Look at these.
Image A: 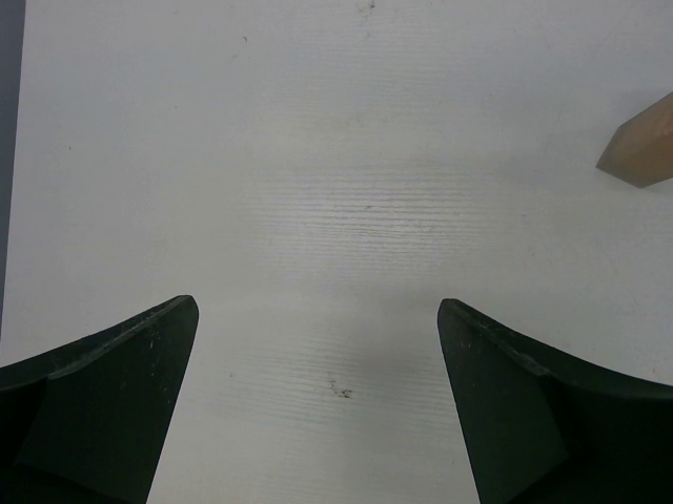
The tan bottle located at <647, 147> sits 8.5 inches from the camera.
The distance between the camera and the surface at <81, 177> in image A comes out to 12.8 inches.
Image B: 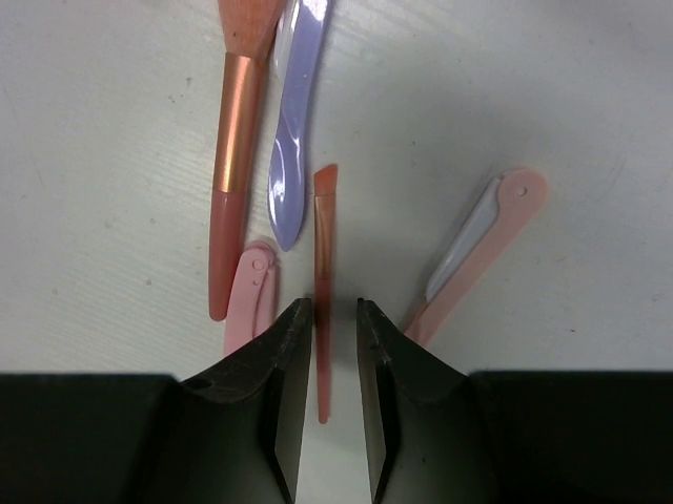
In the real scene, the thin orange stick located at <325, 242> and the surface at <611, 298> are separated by 3.9 inches, point to point.
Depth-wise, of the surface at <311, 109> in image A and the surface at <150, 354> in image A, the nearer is the surface at <150, 354> in image A.
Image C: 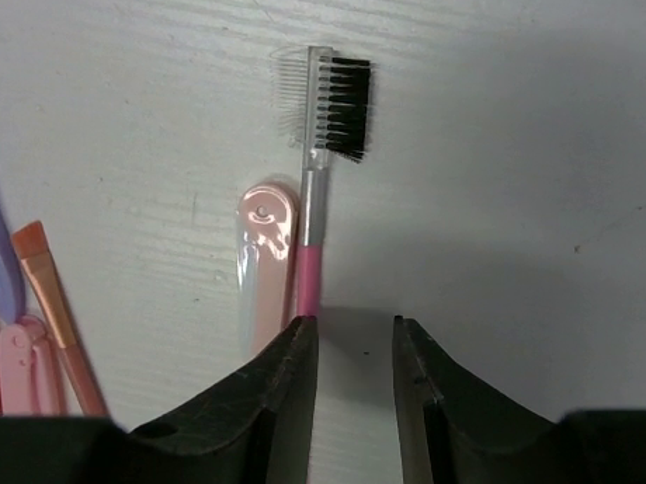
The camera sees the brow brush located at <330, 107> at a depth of 5.4 inches.
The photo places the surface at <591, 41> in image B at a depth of 4.4 inches.
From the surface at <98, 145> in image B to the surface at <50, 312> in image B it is 2.9 inches.
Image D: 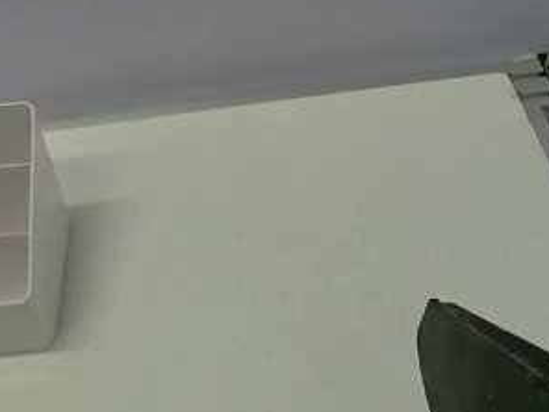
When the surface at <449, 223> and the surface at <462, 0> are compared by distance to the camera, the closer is the surface at <449, 223>.
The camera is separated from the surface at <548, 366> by 4.2 inches.
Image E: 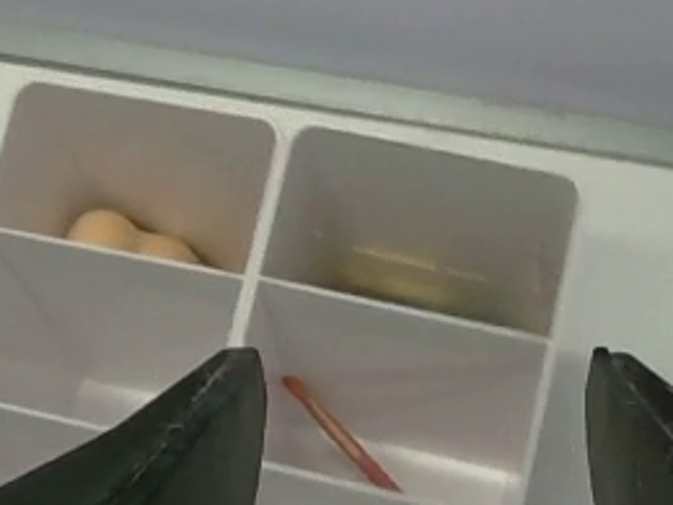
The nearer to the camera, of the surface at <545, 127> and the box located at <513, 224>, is the box located at <513, 224>.
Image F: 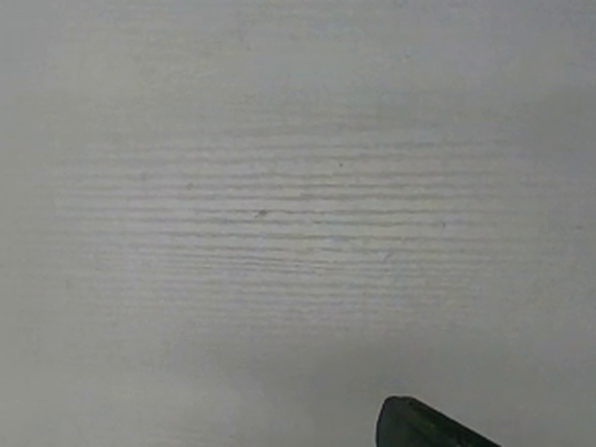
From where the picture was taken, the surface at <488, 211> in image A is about 10.7 inches away.
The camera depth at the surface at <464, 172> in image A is 10.9 inches.
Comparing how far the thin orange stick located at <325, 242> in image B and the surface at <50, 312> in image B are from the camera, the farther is the surface at <50, 312> in image B.
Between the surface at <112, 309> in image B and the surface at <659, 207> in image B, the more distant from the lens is the surface at <112, 309> in image B.
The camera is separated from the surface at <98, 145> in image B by 5.3 inches.
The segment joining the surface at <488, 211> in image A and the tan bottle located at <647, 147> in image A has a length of 3.5 inches.
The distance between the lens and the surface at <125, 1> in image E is 21.7 inches.
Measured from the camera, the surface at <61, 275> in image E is 14.5 inches away.
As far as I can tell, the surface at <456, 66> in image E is 20.7 inches from the camera.
